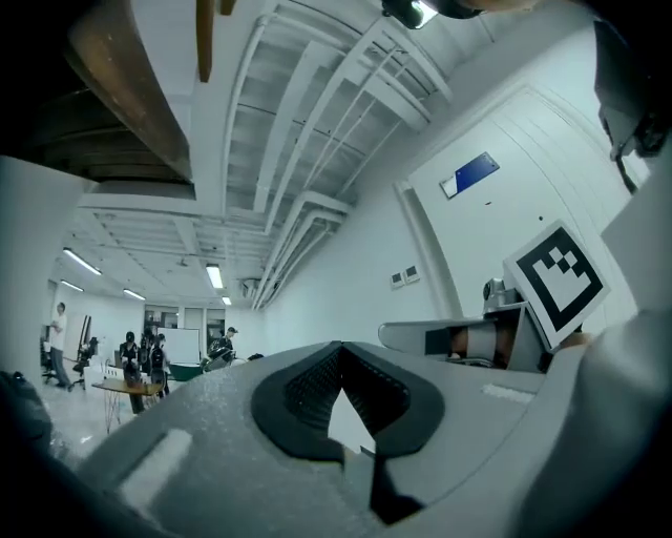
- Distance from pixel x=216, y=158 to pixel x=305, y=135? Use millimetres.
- 589 millimetres
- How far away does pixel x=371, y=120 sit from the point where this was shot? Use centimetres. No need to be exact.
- 88 centimetres
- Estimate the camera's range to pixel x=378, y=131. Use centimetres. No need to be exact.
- 97 centimetres
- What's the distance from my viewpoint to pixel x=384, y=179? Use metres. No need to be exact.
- 1.05 metres
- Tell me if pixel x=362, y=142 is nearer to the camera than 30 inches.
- no
